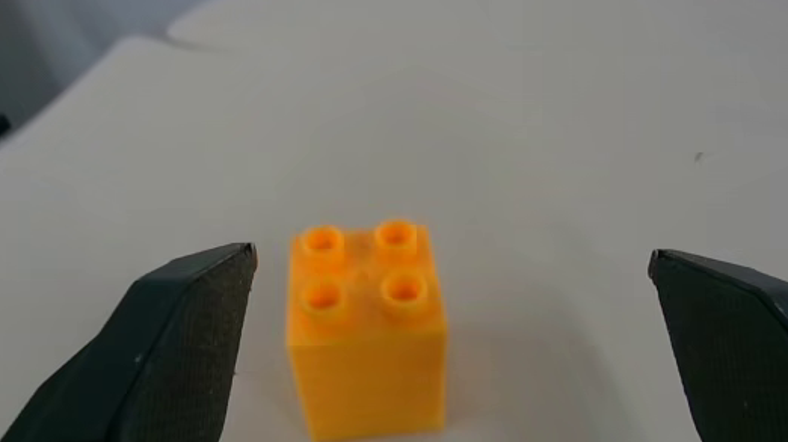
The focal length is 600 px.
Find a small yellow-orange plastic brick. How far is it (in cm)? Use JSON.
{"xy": [367, 331], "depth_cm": 11.2}
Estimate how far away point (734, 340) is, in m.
0.08
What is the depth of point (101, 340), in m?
0.07
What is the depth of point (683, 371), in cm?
9.1
